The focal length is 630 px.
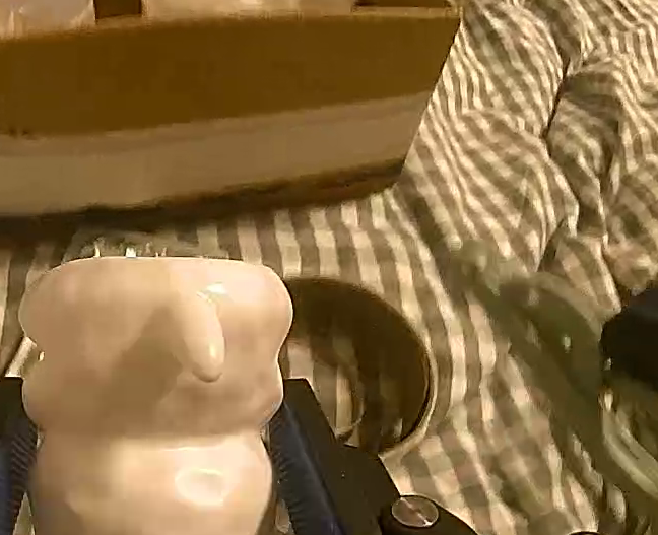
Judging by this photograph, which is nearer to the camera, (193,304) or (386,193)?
(193,304)

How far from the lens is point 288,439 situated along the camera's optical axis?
10.0 centimetres

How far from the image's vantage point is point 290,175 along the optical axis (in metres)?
0.285

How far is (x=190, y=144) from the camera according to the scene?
9.53 inches

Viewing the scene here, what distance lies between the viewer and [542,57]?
0.501 meters

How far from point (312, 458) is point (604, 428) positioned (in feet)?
0.301

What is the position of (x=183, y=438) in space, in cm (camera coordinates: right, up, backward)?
(-2.1, -2.6, -8.9)

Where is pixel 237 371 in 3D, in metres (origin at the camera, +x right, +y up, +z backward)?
(-0.013, -0.015, -0.091)

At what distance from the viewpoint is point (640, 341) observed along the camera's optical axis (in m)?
0.137

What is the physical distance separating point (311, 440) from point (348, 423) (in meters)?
0.144

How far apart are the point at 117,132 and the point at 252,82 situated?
5.5 cm

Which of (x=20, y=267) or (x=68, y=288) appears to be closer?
(x=68, y=288)

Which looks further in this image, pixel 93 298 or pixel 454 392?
pixel 454 392

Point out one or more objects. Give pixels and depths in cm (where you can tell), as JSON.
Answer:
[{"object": "white figurine", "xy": [155, 435], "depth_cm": 8.7}, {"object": "round clear tub", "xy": [26, 1]}, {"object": "open cardboard box", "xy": [189, 77], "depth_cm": 21.7}]

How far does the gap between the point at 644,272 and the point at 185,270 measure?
12.41 inches

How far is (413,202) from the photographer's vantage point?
1.116ft

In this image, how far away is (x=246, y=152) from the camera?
0.260 m

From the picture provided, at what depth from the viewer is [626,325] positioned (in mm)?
140
